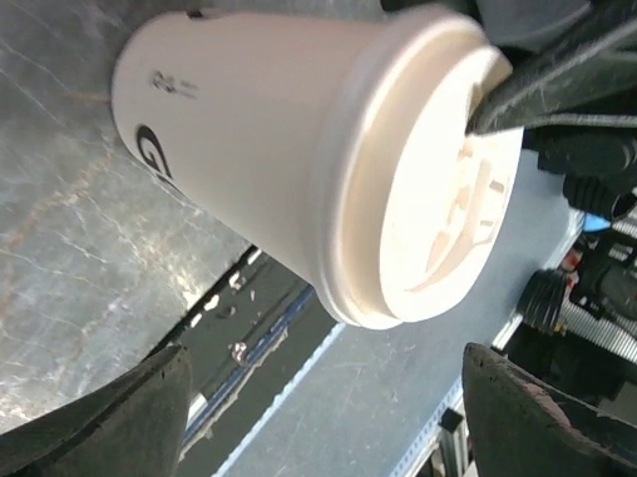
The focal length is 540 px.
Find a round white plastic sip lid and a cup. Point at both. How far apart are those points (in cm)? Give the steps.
Round white plastic sip lid: pixel (413, 210), depth ≈ 14.2 cm
Cup: pixel (290, 114), depth ≈ 13.6 cm
Gap across the image ≈ 3.9 cm
Depth gap = 14.2 - 13.6 = 0.6 cm
Total distance = √(gap across the image² + depth gap²) = √(3.9² + 0.6²) = 3.9 cm
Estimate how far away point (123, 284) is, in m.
0.230
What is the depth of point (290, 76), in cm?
14.0
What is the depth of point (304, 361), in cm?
37.6
